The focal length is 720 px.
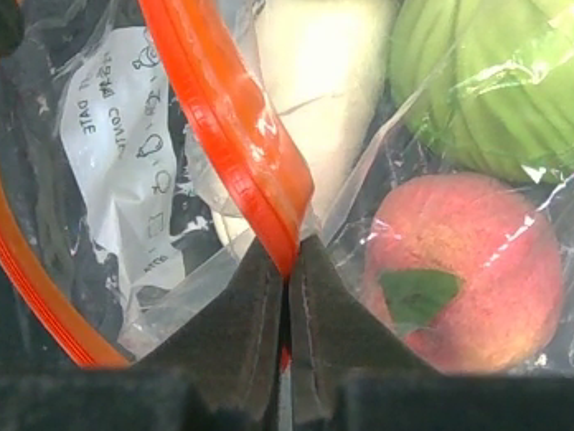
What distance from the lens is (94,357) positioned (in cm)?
20.2

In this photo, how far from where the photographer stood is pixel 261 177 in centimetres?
11.5

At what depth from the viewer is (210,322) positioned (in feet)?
0.315

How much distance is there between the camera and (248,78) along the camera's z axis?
0.124m

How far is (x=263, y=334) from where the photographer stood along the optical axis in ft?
0.306

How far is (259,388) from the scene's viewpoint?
7.3 cm

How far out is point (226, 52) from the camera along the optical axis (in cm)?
12.3

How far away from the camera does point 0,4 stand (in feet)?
0.591

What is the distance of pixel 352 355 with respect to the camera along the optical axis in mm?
85
